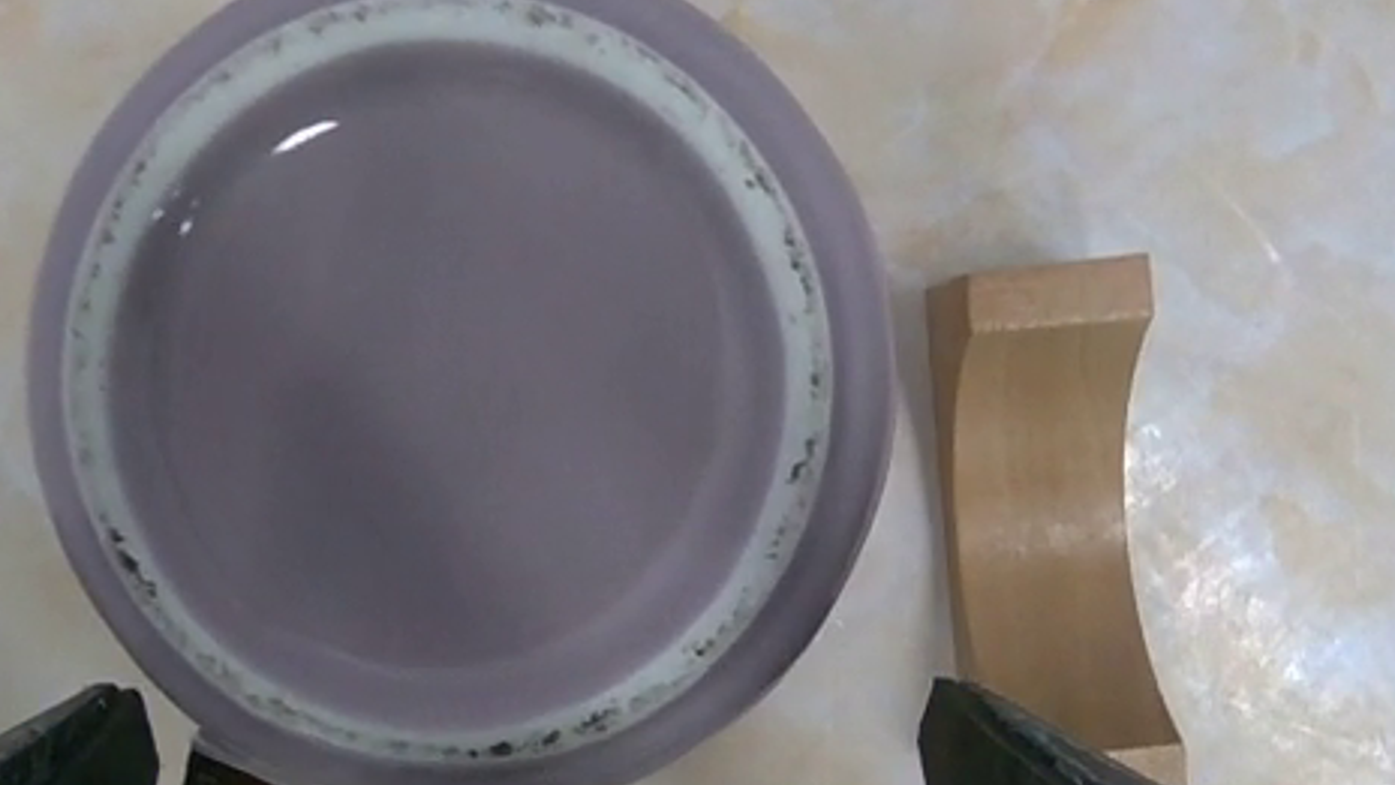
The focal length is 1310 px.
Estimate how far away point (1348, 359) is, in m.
0.19
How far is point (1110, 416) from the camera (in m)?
0.18
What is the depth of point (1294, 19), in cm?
19.0
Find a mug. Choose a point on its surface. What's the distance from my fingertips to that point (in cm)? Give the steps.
Where the fingertips would meet: pixel (533, 712), depth ≈ 14.9 cm
Mug: pixel (467, 371), depth ≈ 12.2 cm
Ahead = object depth − fingertip depth = 12.2 − 14.9 = -2.7 cm
Right of the fingertips ≈ -0.6 cm
Down from the fingertips ≈ -3.6 cm
Straight-line distance = √(ahead² + right² + down²) = √((-2.7)² + (-0.6)² + (-3.6)²) = 4.5 cm
